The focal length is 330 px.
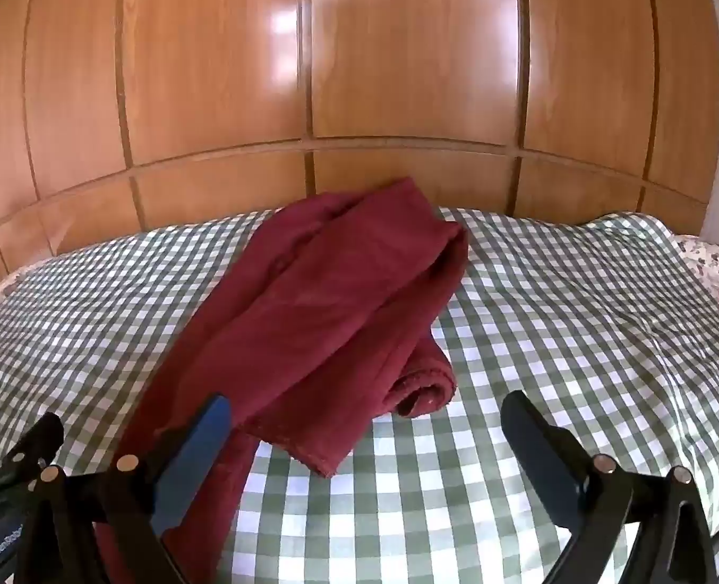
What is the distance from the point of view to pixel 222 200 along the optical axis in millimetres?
553

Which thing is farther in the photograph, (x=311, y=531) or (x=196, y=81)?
(x=196, y=81)

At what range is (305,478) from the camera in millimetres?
183

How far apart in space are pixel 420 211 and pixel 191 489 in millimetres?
406

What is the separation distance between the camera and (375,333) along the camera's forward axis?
225mm

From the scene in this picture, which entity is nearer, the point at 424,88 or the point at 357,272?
the point at 357,272

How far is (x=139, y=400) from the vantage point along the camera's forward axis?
236 millimetres

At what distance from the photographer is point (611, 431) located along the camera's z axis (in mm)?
184

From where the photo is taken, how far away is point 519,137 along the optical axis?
0.500 meters

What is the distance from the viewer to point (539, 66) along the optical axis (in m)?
0.416

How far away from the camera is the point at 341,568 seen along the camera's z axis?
0.434 ft

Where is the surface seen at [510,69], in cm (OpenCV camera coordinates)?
(26.3, -39.6, 42.9)

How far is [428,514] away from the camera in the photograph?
6.25 inches

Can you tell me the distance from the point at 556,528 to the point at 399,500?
10.8 centimetres

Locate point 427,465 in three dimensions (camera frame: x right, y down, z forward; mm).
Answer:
(45, 113, 188)

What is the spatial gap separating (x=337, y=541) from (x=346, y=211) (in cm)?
40.2

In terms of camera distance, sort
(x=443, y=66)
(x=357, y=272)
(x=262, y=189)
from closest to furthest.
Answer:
(x=357, y=272) → (x=443, y=66) → (x=262, y=189)

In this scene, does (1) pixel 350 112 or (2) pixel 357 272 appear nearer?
(2) pixel 357 272

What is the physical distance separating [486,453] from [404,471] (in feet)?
0.191

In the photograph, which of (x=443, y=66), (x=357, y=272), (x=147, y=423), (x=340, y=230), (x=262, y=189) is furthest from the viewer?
(x=262, y=189)

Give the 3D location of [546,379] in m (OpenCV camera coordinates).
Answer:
(0.160, 0.074, 0.239)

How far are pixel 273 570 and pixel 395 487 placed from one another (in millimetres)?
94

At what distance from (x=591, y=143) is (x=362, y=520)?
72.3 cm
